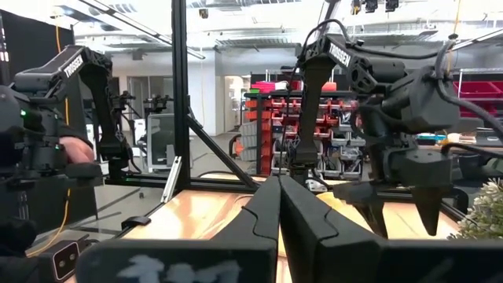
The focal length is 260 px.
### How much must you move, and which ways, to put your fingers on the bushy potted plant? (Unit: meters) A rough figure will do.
0.24 to the right, 0.13 down, 0.13 forward

